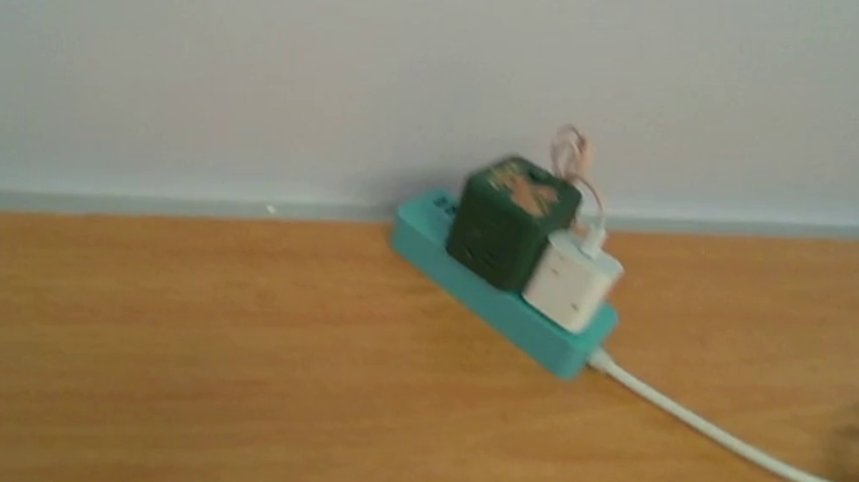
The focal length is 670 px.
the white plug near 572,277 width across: 4.1 cm
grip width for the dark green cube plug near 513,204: 5.6 cm
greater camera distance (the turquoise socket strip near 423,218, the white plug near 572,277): The turquoise socket strip
